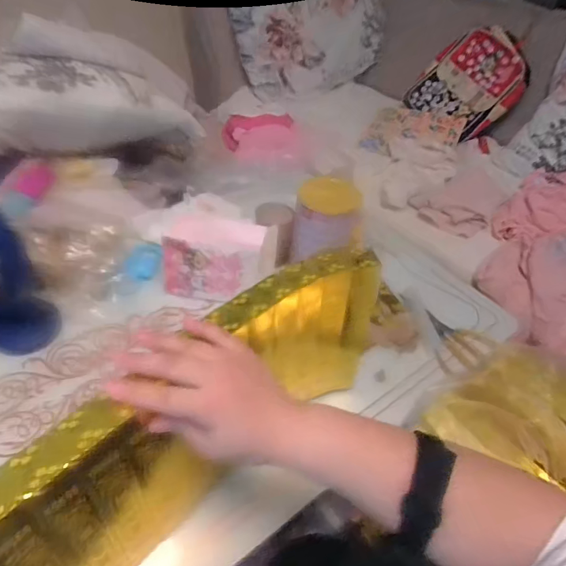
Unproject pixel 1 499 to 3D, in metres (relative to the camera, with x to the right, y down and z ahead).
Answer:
(-0.178, 0.137, 0.274)

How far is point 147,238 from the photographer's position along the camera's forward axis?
772 millimetres

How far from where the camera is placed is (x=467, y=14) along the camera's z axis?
4.852 ft

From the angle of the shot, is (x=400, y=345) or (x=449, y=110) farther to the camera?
(x=449, y=110)

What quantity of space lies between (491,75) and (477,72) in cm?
5.6

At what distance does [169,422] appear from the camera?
33.0 centimetres

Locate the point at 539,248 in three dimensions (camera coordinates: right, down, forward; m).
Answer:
(0.646, -0.086, 1.091)

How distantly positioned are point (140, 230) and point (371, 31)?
142.9cm

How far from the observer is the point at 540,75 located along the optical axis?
4.778 ft

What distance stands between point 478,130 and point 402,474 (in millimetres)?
1522

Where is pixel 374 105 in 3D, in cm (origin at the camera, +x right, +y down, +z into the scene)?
(33.6, -65.0, 158.8)

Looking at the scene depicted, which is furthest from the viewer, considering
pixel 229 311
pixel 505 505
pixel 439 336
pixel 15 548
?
pixel 439 336

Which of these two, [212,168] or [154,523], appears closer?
[154,523]

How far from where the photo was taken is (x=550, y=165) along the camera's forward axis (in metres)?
1.423

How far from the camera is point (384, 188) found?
1.154 m

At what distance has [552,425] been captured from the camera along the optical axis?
1.957 feet

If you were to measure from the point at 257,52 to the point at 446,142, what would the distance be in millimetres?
701

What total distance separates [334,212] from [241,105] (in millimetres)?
1004

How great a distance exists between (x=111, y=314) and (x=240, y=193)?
384mm

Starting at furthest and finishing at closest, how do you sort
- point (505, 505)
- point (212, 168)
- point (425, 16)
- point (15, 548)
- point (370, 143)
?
point (425, 16), point (370, 143), point (212, 168), point (505, 505), point (15, 548)

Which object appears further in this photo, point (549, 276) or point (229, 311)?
point (549, 276)

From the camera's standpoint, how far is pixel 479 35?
4.852 feet

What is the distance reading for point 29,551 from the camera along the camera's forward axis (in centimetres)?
29.7
